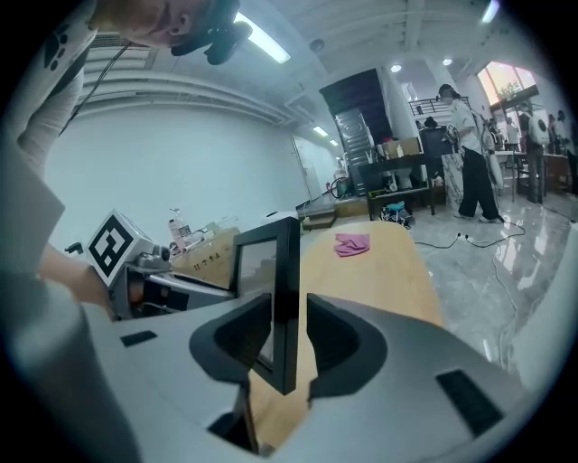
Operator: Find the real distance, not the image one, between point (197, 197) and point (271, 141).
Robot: 2.18 m
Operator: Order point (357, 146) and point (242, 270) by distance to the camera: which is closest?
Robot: point (242, 270)
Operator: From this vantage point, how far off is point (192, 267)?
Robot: 0.72 m
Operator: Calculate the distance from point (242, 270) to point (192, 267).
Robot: 0.79 m
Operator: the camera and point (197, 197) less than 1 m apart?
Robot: no
